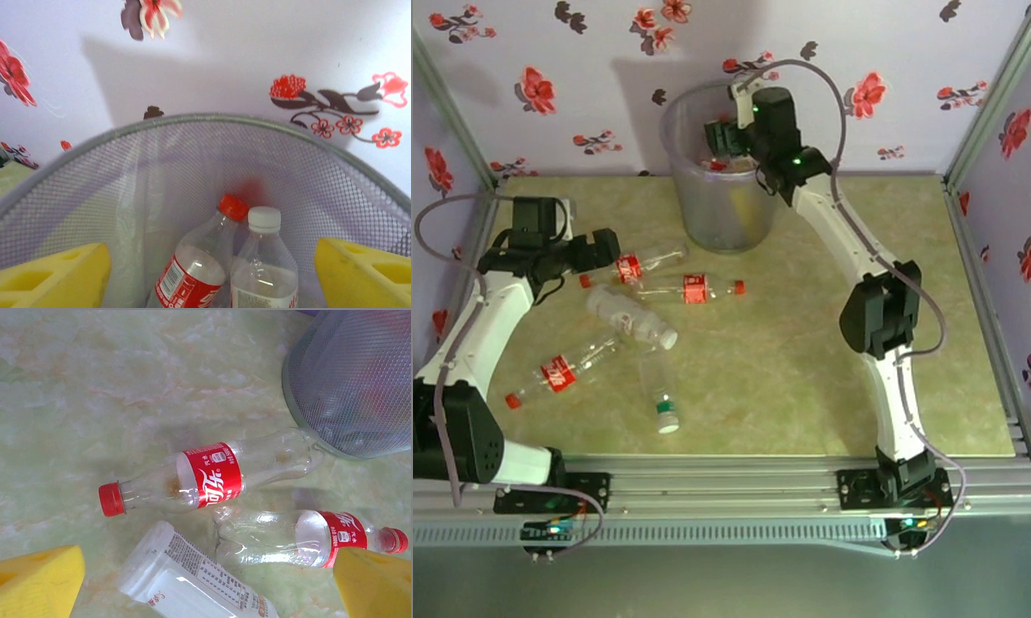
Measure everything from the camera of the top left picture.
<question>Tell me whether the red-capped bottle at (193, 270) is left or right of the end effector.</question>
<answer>Left</answer>
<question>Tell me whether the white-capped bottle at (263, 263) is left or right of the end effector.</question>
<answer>Right</answer>
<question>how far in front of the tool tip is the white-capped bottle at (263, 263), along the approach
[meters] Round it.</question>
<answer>0.10 meters</answer>
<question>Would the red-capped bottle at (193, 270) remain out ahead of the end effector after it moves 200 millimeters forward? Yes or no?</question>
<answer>No</answer>
